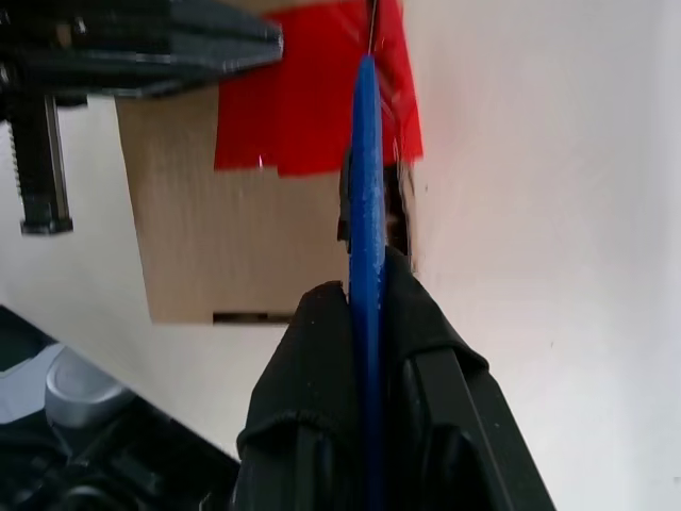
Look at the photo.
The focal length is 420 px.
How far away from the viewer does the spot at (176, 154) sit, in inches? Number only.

5.1

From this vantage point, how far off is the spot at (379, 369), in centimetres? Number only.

6.7

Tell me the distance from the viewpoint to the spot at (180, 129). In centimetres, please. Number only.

12.8

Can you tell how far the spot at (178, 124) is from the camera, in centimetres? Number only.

12.8

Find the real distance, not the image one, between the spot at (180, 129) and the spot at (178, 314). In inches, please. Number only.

2.4

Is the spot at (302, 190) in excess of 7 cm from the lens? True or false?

True

